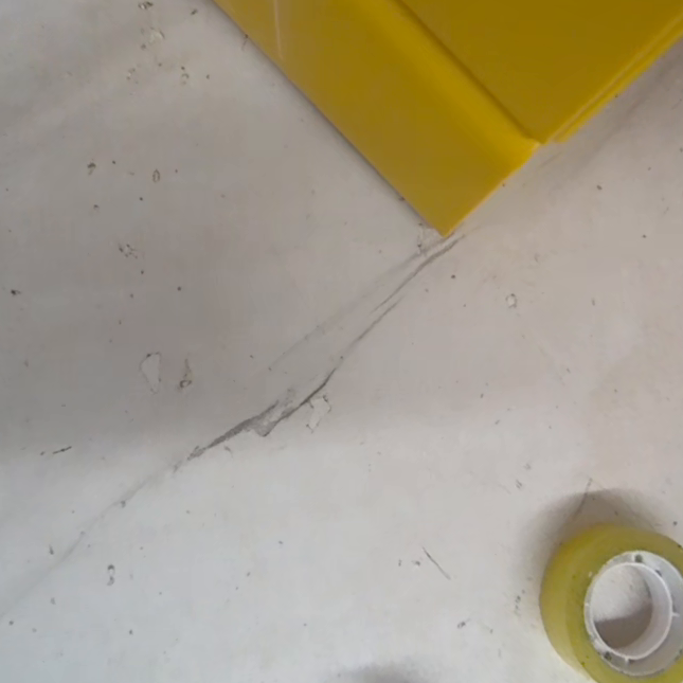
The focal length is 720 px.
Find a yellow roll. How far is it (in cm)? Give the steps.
Pixel: (636, 643)
Edge pixels: (582, 672), (674, 542)
Size in the image = sqrt((674 - 582)^2 + (672 - 542)^2) = 159 px
Actual size: about 4.8 cm
Distance = focal length * actual size / size in the image = 720 * 4.8 / 159 = 21.7 cm
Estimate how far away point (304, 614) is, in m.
0.230
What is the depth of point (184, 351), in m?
0.235
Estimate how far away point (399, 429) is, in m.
0.239
